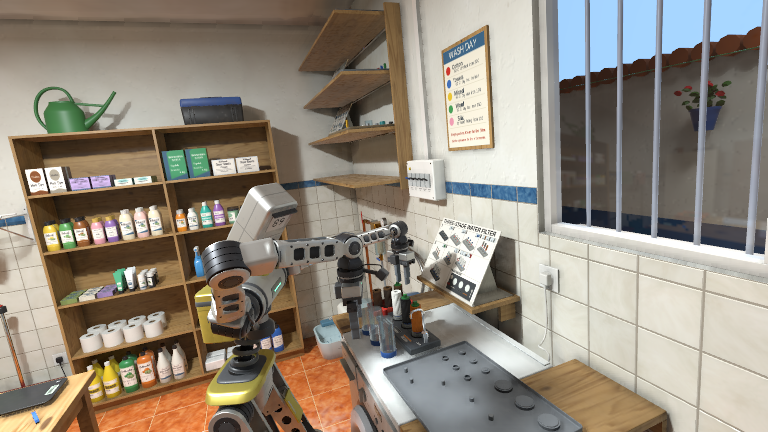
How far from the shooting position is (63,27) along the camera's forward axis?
8.024ft

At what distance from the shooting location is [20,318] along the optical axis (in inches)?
100.52

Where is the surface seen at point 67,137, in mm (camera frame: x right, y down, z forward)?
(-2055, -510, 2380)

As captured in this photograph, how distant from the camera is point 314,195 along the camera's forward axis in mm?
3187

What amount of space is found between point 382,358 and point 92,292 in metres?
2.294

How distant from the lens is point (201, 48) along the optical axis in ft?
9.013

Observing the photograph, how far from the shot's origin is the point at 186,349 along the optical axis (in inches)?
116.51

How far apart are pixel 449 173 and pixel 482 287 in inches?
22.95

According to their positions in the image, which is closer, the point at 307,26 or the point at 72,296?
the point at 72,296

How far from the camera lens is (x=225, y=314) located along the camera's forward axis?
2.851 ft

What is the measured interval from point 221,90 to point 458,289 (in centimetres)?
242.0

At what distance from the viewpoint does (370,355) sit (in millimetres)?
1357

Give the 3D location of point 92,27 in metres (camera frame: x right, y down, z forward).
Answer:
(-1.988, -1.286, 2.501)

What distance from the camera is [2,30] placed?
92.11 inches

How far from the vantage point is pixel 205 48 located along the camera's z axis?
9.044 ft

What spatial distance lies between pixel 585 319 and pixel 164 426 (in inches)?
101.60

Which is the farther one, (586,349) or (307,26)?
(307,26)

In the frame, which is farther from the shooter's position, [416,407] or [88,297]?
[88,297]

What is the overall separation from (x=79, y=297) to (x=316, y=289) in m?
1.659

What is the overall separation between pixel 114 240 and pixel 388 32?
2.206 m

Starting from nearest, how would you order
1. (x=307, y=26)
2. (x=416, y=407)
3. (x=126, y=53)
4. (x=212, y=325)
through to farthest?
(x=212, y=325)
(x=416, y=407)
(x=126, y=53)
(x=307, y=26)

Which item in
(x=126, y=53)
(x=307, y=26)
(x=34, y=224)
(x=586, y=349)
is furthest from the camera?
(x=307, y=26)

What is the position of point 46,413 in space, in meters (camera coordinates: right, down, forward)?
(-1.175, 0.688, 1.277)
